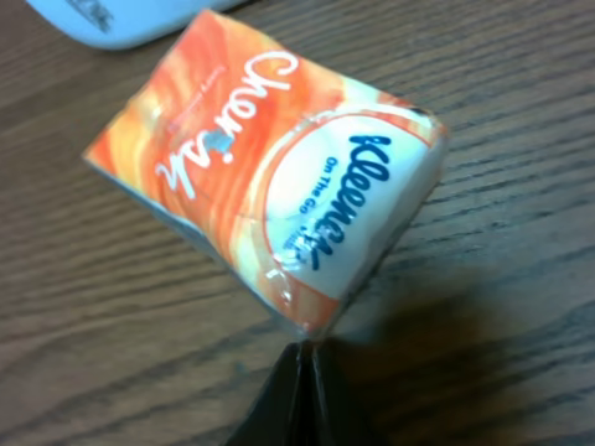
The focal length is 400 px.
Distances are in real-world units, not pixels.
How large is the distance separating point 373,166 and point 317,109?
0.018m

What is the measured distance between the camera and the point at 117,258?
0.129m

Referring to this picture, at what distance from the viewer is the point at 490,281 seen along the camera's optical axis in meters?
0.096

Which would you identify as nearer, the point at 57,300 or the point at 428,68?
the point at 428,68

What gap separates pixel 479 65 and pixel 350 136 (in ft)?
0.173

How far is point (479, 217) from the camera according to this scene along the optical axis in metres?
0.099

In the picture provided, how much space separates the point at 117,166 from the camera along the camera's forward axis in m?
0.098

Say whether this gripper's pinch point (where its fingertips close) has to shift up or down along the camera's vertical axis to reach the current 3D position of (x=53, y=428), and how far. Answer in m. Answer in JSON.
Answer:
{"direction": "down", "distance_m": 0.028}

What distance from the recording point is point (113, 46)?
13.9 centimetres

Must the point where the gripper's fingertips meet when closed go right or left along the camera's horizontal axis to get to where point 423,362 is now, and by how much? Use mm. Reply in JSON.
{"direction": "right", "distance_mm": 29}

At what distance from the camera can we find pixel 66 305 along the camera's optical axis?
130 mm

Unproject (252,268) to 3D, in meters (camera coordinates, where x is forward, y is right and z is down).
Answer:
(0.080, -0.009, 0.009)

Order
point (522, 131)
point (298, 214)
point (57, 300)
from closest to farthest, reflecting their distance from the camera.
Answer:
point (298, 214) → point (522, 131) → point (57, 300)

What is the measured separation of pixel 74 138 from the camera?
0.145m

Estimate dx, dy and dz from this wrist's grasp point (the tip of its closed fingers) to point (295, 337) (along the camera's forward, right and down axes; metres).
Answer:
(0.012, -0.002, -0.004)

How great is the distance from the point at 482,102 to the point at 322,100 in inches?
1.89

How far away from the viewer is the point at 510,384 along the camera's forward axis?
0.295ft

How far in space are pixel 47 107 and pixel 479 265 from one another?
159mm

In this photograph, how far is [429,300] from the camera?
0.324 feet

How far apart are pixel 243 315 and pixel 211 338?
12mm

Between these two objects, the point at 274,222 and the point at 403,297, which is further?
the point at 403,297

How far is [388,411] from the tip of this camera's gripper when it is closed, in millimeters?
23

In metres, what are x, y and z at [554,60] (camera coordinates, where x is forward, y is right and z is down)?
(0.102, 0.067, -0.042)

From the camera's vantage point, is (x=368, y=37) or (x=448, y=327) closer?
(x=448, y=327)

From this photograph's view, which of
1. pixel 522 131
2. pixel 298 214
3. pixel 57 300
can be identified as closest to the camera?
pixel 298 214

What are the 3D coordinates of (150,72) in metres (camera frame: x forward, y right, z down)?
(0.141, -0.051, -0.053)

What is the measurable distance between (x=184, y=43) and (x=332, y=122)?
49mm
